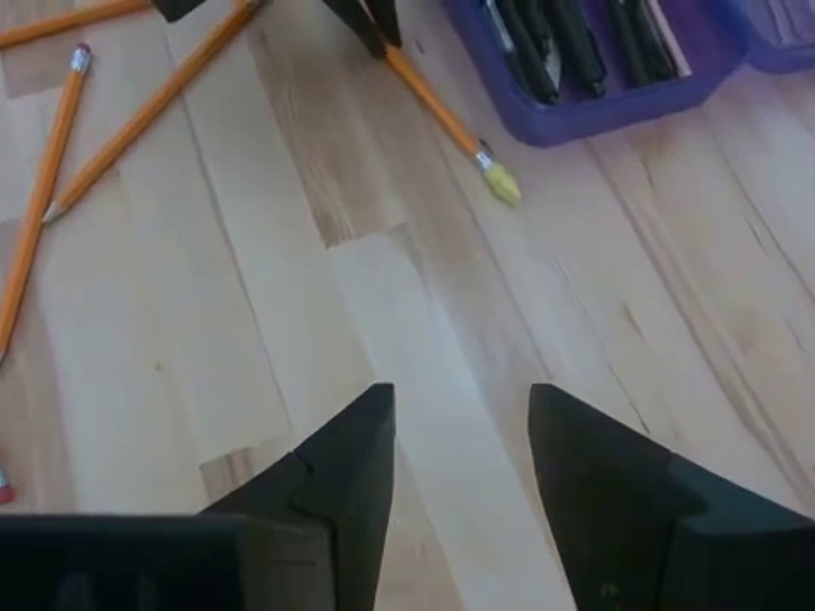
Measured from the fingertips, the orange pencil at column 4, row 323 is 24.9 cm away.
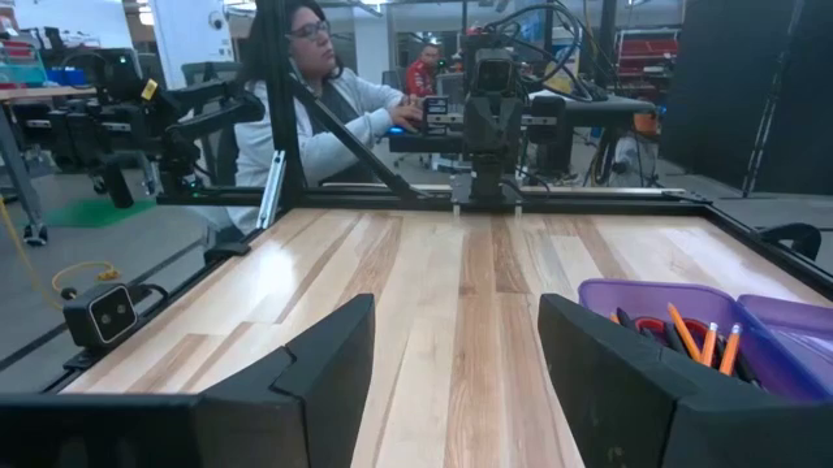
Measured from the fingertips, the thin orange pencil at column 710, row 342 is 33.6 cm away.
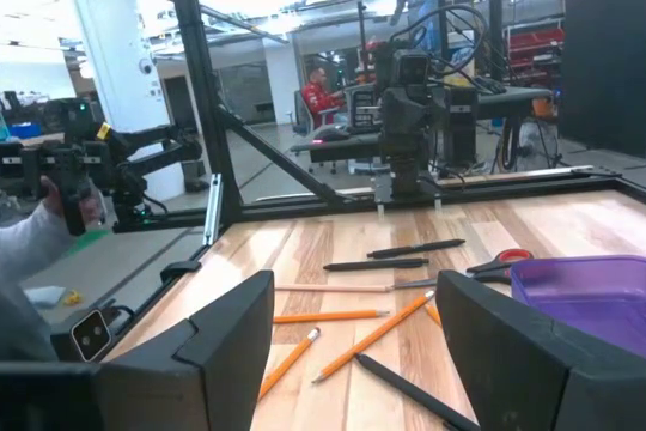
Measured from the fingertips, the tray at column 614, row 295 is 40.7 cm away.
